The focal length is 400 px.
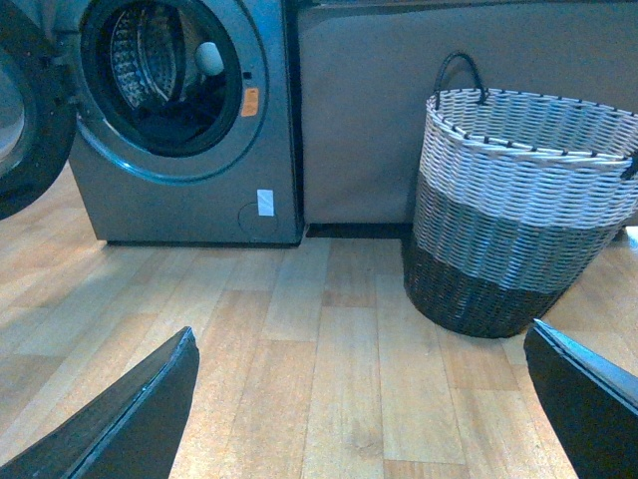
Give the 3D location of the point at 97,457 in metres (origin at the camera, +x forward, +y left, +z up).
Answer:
(0.064, 0.036, -0.035)

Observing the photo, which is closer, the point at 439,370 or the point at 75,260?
the point at 439,370

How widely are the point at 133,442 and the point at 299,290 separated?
2.988 ft

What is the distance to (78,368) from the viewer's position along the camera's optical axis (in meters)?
0.781

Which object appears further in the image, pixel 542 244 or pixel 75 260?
pixel 75 260

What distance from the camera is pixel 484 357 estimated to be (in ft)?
2.599

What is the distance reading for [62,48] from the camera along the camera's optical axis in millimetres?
878

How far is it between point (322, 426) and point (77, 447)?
662 millimetres

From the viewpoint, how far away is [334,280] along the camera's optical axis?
3.329 ft

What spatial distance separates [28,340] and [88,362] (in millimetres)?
178

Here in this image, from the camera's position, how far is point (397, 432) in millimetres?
653

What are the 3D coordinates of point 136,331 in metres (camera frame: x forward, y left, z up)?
(0.872, 0.405, -0.193)

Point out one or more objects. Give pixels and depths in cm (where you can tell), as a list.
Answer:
- machine (190, 200)
- clothes (174, 124)
- basket (518, 210): 67.7 cm

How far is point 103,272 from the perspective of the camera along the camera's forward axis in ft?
3.512

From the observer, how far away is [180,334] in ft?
0.313

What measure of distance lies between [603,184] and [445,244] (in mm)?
280

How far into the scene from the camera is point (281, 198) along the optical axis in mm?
1062

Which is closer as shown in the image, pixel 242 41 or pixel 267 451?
pixel 267 451
